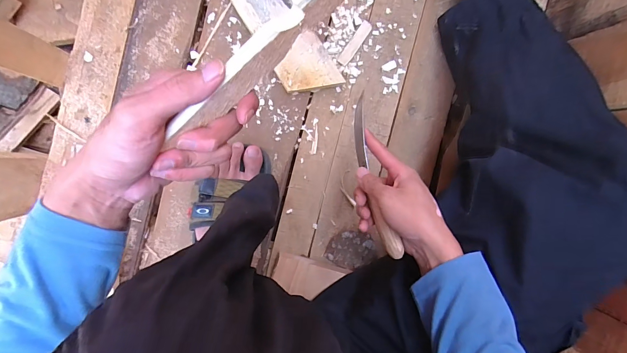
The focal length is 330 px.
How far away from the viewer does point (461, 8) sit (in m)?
0.526

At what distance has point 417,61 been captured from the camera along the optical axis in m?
0.575

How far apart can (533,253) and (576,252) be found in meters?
0.039

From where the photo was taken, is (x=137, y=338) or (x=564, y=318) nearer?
(x=137, y=338)

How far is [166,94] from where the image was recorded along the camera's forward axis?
0.203m

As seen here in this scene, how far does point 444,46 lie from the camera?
55.3cm

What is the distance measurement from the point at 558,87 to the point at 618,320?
0.270 m

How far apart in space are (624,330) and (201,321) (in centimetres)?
45.7

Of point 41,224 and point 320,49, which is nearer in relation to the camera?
point 41,224

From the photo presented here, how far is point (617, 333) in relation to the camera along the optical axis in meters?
0.365

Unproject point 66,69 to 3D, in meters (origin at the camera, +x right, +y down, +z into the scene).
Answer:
(-0.372, -0.161, 0.501)

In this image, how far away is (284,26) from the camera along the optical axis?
211 millimetres

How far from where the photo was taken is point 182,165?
25.2 centimetres

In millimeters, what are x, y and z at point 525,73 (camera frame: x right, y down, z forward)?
(265, -129, 416)

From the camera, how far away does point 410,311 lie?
40.6 cm

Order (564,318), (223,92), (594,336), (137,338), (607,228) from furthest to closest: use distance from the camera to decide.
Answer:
1. (594,336)
2. (564,318)
3. (607,228)
4. (223,92)
5. (137,338)

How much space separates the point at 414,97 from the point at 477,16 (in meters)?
0.149

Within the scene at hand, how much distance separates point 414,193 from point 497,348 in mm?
165

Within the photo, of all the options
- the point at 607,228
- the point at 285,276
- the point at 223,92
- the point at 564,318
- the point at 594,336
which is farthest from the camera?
the point at 285,276

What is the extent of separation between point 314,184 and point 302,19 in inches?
14.60

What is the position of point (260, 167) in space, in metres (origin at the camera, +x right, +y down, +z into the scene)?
(-0.084, -0.014, 0.530)

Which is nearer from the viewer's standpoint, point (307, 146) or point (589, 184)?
point (589, 184)

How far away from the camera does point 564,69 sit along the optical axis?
405 mm
